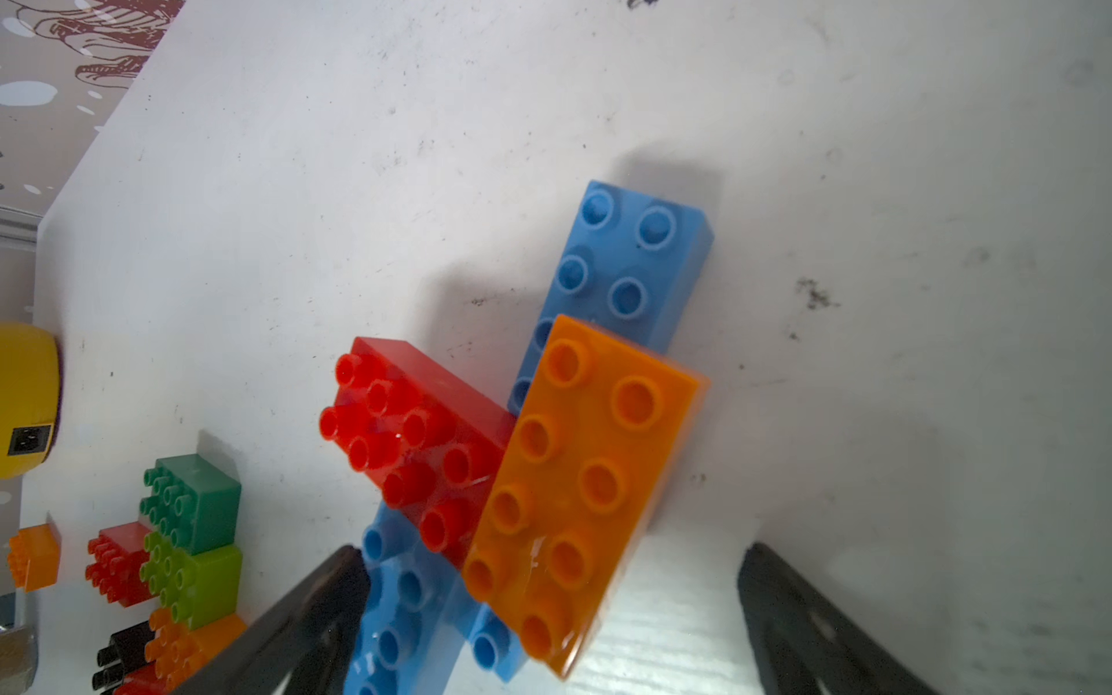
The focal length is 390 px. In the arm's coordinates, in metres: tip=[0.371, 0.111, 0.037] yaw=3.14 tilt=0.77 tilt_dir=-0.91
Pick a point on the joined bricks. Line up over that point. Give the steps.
Joined bricks: at (577, 482)
Going straight down, the gripper lands at: (554, 566)
Gap right in the image ≈ 0.013 m
Gap up in the image ≈ 0.022 m
Image right, in the arm's axes = (cos(yaw), sin(yaw)) = (cos(3.14), sin(3.14)) = (-1.000, 0.002)
Image up, in the arm's axes = (-sin(yaw), cos(yaw)) = (-0.002, -1.000)
Move = gap right × image right + gap up × image up = 0.013 × (-1.000, 0.002) + 0.022 × (-0.002, -1.000) = (-0.013, -0.022) m
Goal = tip + move = (0.371, 0.111) + (-0.013, -0.022) = (0.358, 0.089) m
Length of the move = √((-0.013)² + (-0.022)²) = 0.026 m
Lined up before the move (within 0.02 m)? 0.026 ≥ 0.02, so no
